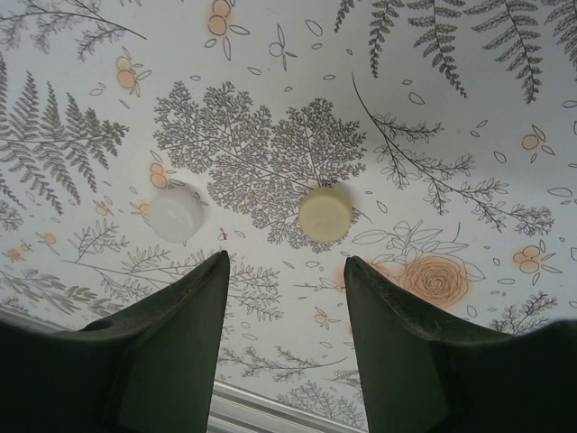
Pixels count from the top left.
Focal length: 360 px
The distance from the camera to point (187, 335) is 89mm.
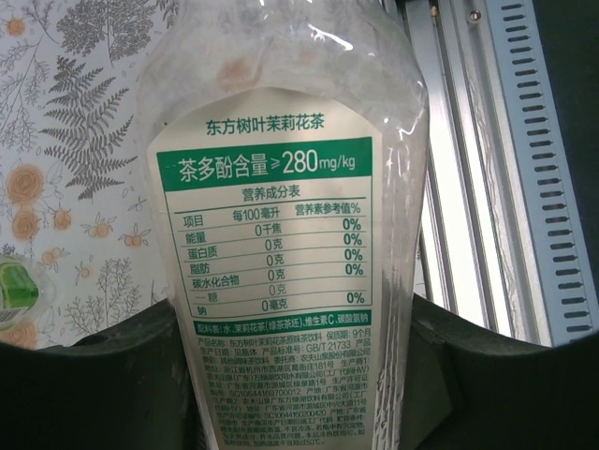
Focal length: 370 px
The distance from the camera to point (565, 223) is 304mm.
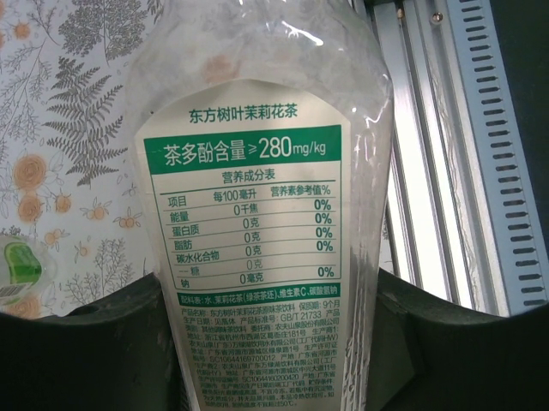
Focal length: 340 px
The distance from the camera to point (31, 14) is 397mm.
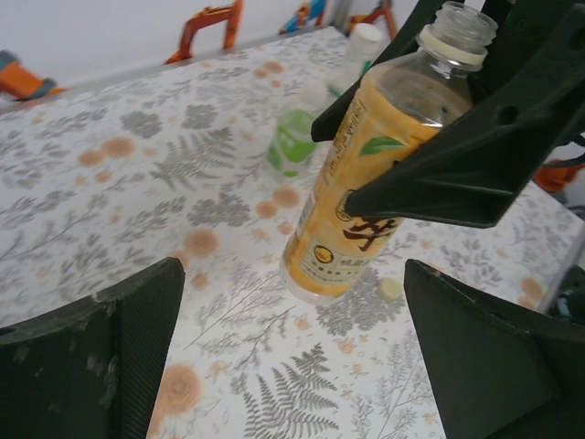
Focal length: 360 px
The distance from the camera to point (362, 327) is 447mm.
